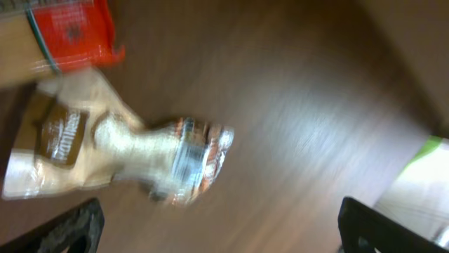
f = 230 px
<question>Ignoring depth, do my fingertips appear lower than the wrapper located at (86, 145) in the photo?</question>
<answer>Yes.</answer>
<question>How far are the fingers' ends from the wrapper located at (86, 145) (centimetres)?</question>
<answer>19.8 centimetres.</answer>
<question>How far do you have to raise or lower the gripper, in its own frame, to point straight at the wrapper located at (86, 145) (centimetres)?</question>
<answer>Down 4.4 centimetres.</answer>
